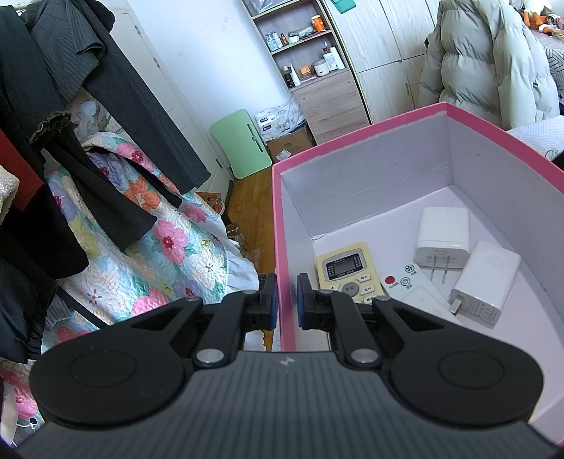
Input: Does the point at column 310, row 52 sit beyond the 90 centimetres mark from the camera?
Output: yes
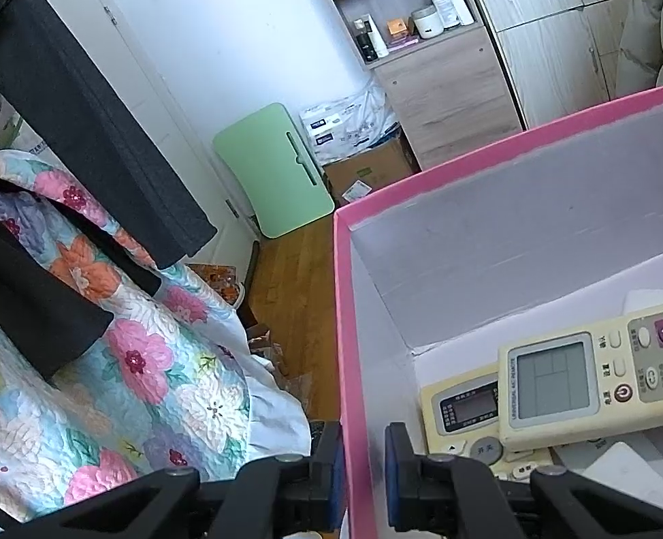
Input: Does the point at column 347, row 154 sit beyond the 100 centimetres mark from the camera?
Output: yes
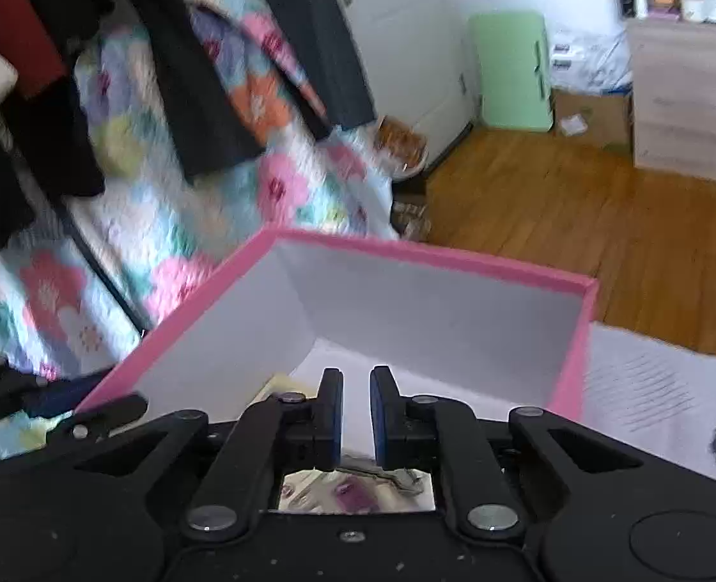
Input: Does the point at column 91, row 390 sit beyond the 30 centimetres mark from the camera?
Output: no
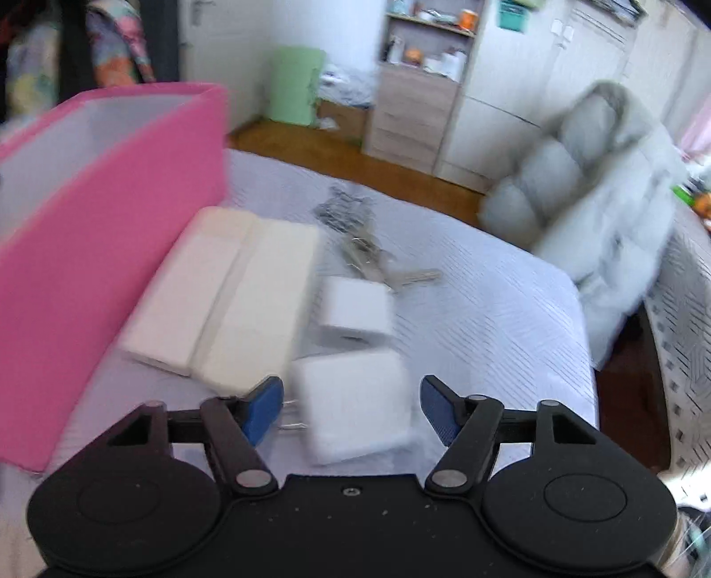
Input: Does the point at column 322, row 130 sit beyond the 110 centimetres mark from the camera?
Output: yes
